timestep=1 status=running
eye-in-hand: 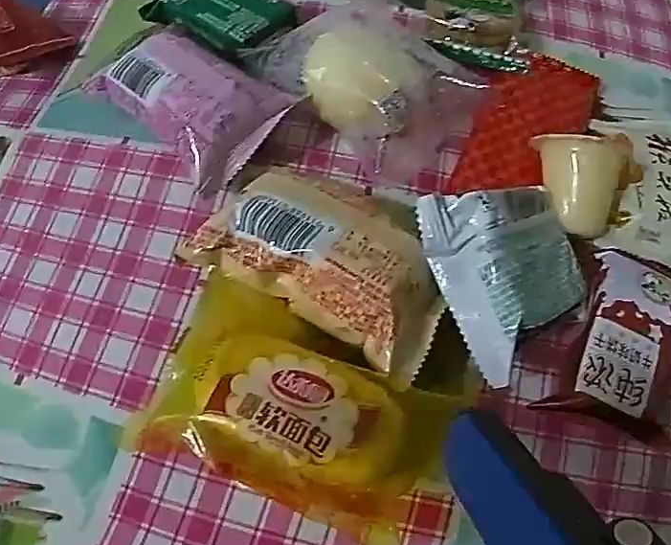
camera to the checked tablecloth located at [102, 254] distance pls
25.4 cm

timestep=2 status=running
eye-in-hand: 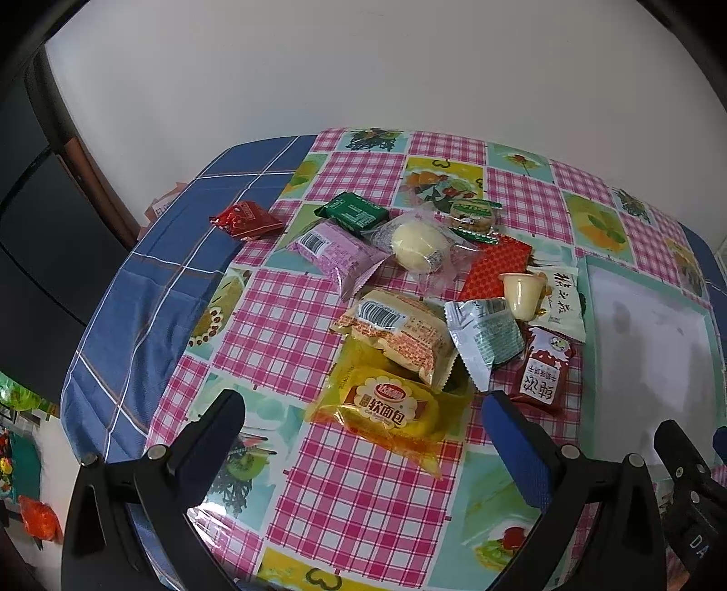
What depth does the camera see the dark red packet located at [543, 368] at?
18.9 cm

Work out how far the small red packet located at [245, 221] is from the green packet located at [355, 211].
13.5 cm

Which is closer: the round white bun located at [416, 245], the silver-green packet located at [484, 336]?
the silver-green packet

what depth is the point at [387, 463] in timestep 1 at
17.8 cm

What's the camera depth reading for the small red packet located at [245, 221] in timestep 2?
31.0 cm

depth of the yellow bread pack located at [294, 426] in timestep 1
17.9 cm

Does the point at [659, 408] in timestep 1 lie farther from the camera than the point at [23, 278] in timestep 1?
no

